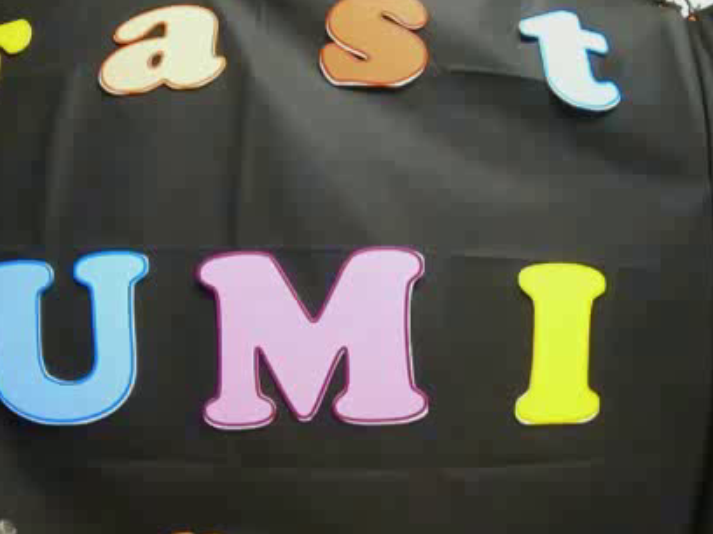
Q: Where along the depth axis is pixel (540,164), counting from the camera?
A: 100.0 cm
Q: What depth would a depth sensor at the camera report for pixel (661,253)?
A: 98.6 cm
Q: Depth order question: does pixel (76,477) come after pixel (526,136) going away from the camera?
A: no
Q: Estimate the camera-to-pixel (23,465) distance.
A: 78.3 cm
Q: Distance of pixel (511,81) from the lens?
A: 103.7 cm
